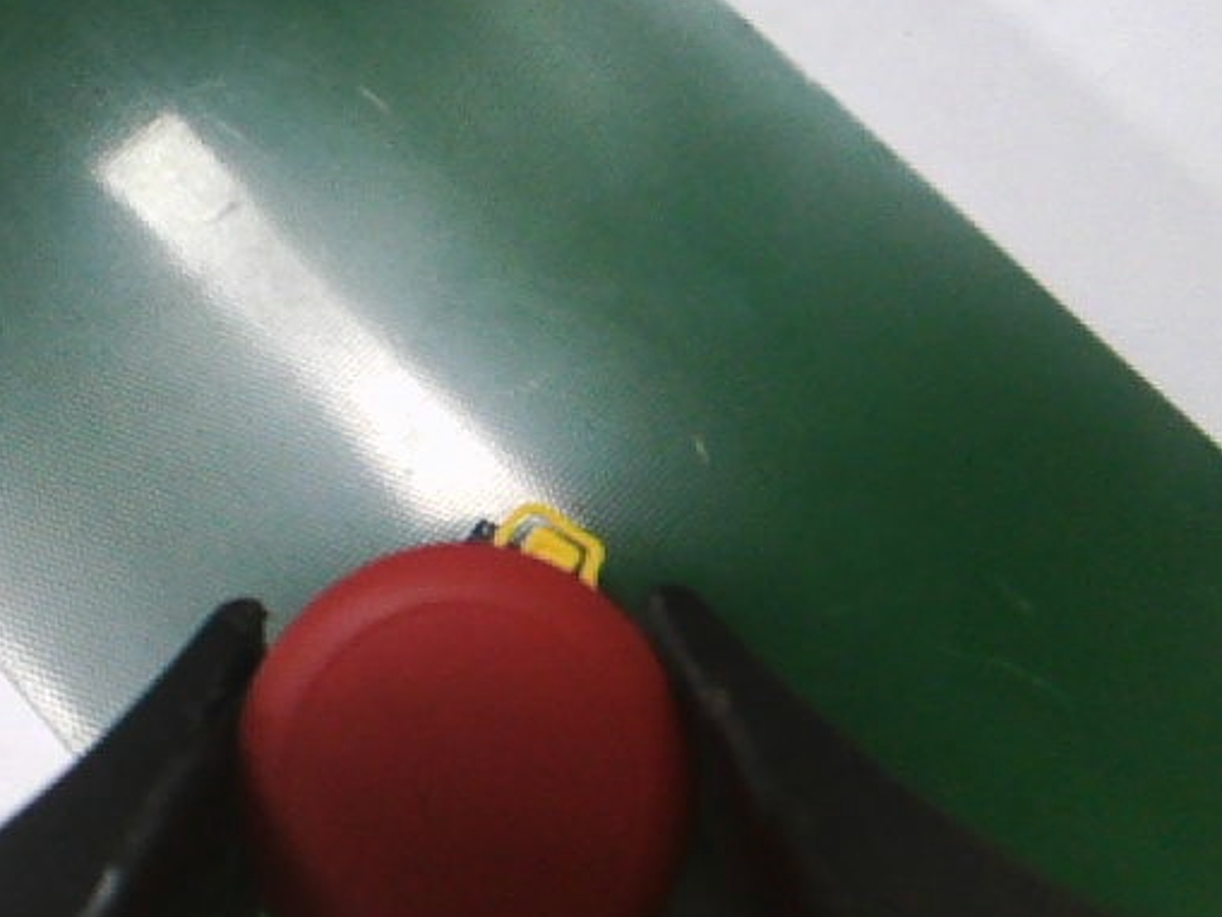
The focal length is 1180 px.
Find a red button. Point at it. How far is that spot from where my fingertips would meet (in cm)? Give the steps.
Where the fingertips would meet: pixel (478, 690), depth ≈ 11.7 cm
Red button: pixel (464, 747), depth ≈ 9.4 cm
Forward = object depth - fingertip depth = 9.4 - 11.7 = -2.3 cm
Right of the fingertips ≈ -0.2 cm
Down from the fingertips ≈ -0.2 cm
Straight-line distance = sqrt(forward^2 + right^2 + down^2) = sqrt((-2.3)^2 + (-0.2)^2 + (-0.2)^2) = 2.3 cm
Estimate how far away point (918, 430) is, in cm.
17.1
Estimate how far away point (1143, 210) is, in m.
0.250
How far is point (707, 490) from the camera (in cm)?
17.2
